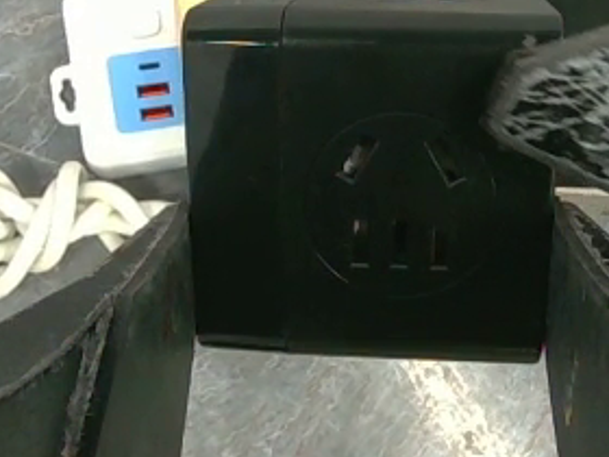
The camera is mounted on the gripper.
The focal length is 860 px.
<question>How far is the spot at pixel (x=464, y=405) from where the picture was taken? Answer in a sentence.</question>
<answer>The z-distance from the camera to the spot at pixel (x=464, y=405) is 38.4 centimetres.</answer>
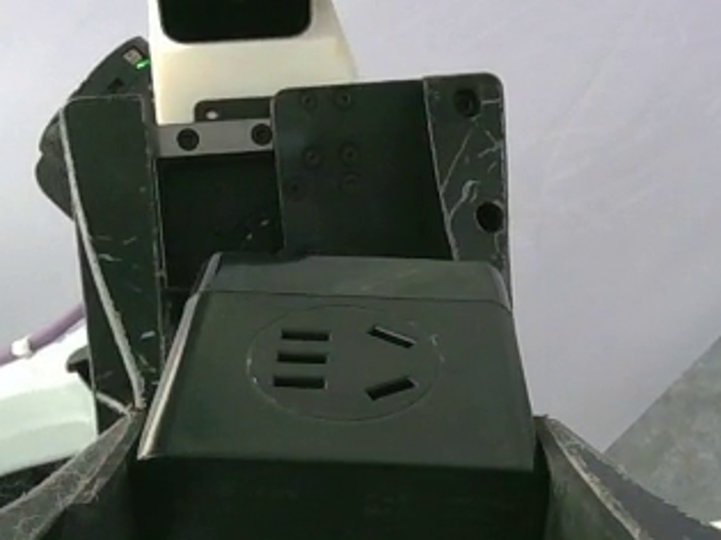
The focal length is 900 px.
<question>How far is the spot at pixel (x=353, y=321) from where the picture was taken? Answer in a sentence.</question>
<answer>The z-distance from the camera to the spot at pixel (x=353, y=321) is 15.1 centimetres.</answer>
